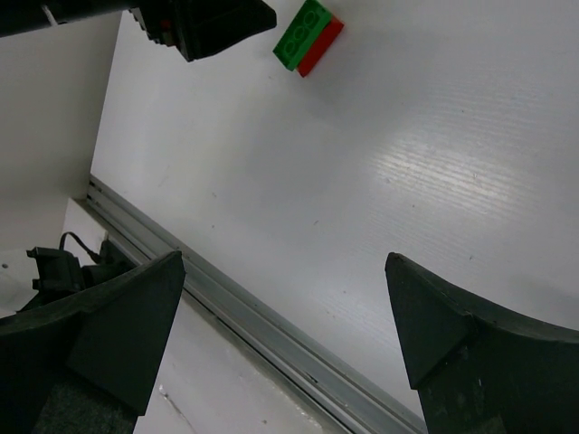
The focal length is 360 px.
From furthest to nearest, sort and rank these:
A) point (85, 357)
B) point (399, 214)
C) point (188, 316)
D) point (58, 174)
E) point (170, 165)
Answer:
1. point (58, 174)
2. point (170, 165)
3. point (188, 316)
4. point (399, 214)
5. point (85, 357)

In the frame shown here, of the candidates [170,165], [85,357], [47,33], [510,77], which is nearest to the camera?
[85,357]

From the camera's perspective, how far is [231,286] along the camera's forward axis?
43.0 cm

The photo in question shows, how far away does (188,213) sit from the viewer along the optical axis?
490 millimetres

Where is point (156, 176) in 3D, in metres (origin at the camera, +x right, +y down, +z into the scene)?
(-0.219, -0.058, 0.548)

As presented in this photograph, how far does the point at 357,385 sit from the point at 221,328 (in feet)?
0.620

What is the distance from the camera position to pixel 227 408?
417 mm

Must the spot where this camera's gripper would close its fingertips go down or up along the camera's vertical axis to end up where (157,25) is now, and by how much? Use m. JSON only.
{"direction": "up", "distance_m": 0.156}

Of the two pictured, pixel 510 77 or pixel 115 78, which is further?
pixel 115 78

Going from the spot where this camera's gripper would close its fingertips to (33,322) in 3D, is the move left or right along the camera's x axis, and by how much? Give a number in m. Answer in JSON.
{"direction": "left", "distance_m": 0.050}

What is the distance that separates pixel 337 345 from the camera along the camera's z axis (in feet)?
1.093

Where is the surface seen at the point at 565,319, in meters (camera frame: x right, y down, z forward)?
(0.174, 0.068, 0.228)

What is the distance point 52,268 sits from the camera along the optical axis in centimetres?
46.9

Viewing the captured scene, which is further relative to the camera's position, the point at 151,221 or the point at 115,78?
the point at 115,78

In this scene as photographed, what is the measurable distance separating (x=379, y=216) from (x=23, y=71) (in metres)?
0.685

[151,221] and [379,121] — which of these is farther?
[151,221]

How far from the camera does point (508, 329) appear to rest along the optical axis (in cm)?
7.0

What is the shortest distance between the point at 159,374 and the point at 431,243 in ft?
1.438

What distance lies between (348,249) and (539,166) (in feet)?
0.532

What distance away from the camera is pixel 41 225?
72.2cm

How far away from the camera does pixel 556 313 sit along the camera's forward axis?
231mm

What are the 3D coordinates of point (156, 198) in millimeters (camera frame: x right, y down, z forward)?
(-216, -24, 543)

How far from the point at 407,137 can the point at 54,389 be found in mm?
287

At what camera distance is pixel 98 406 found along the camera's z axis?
0.286 ft

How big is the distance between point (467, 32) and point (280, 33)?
20.4 centimetres

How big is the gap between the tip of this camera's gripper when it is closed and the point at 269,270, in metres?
0.248

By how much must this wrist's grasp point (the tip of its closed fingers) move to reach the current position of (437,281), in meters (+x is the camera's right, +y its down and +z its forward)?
(0.049, 0.002, -0.041)
